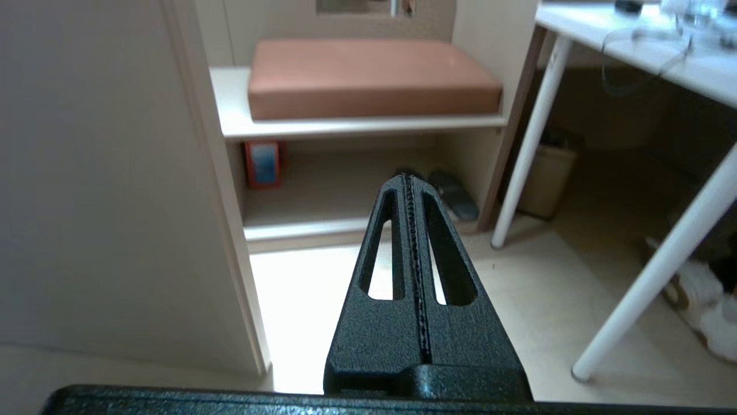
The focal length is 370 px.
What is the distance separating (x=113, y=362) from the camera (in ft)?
2.885

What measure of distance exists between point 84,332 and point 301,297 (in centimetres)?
50.4

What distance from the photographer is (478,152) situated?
4.024 feet

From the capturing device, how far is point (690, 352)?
96.6 cm

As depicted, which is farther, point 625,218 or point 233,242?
point 625,218

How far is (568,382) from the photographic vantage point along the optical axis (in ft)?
2.938

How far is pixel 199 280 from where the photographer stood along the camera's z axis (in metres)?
0.677

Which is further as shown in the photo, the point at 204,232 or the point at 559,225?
the point at 559,225

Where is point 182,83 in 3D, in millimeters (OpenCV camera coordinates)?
(-231, -156, 450)

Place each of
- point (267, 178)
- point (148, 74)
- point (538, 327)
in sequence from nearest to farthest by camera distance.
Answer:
point (148, 74) → point (538, 327) → point (267, 178)

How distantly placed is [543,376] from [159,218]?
0.916 meters

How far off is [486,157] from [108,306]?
107.2cm

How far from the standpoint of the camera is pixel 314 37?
4.239 ft

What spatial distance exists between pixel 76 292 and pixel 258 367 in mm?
405

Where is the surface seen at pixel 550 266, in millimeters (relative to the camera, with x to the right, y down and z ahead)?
(574, 178, 1184)

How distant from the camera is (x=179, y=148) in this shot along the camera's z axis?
506 millimetres

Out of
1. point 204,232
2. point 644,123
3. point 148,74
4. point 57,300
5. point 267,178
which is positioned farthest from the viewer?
point 644,123

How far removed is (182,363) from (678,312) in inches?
53.26

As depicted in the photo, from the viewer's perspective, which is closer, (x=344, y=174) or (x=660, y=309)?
(x=660, y=309)

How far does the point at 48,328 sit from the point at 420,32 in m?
1.391

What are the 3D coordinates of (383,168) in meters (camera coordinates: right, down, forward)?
(0.049, -0.165, 1.441)

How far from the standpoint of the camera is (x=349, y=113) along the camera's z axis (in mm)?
988

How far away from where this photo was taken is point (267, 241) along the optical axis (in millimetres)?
1171
